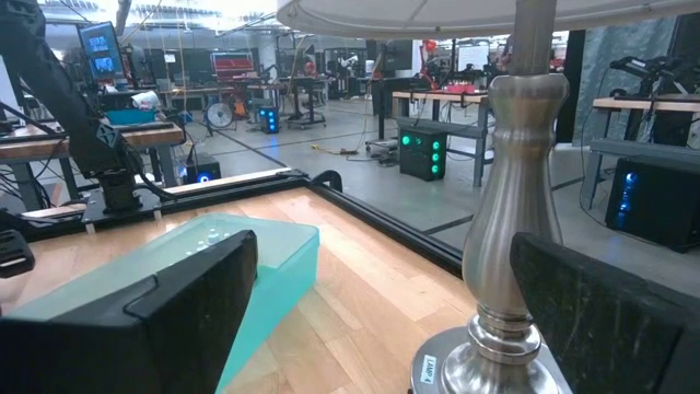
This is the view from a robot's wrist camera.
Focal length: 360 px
Who's closer to the camera, pixel (476, 165) or pixel (189, 27)? pixel (476, 165)
How far into the scene is pixel (641, 169), counting from the camera (m)? Round it. Just the number. 2.5
quick q: pixel (249, 185) farther from cam than pixel (442, 16)? yes
So which is further, pixel (628, 43) or pixel (602, 138)? pixel (628, 43)
